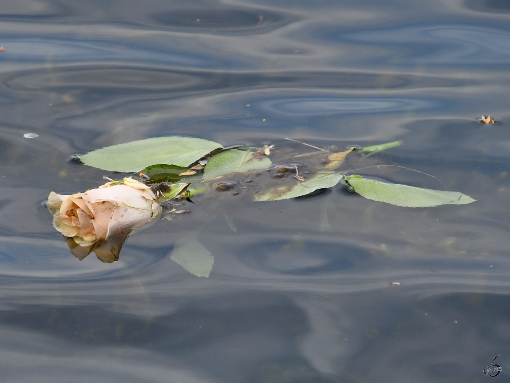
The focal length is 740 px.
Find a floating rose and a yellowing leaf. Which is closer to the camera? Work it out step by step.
Floating rose: pixel (103, 217), depth ≈ 39.3 cm
Yellowing leaf: pixel (150, 153), depth ≈ 46.0 cm
Compare the depths: 39.3 < 46.0
Answer: floating rose
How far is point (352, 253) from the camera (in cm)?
40.3
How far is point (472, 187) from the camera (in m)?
0.440
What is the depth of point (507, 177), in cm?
44.8
